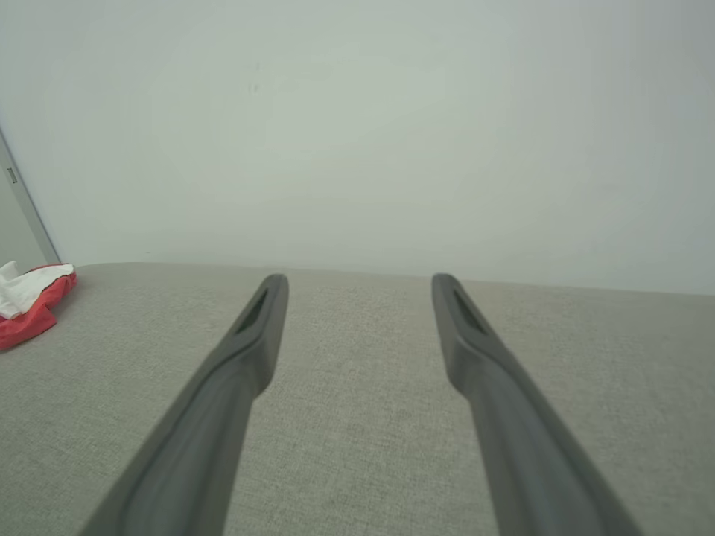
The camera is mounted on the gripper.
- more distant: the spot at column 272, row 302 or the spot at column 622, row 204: the spot at column 622, row 204
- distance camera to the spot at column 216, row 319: 40cm
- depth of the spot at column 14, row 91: 78cm
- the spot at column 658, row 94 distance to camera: 46cm
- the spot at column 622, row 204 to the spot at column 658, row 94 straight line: 15cm
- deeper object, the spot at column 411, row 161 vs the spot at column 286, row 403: the spot at column 411, row 161
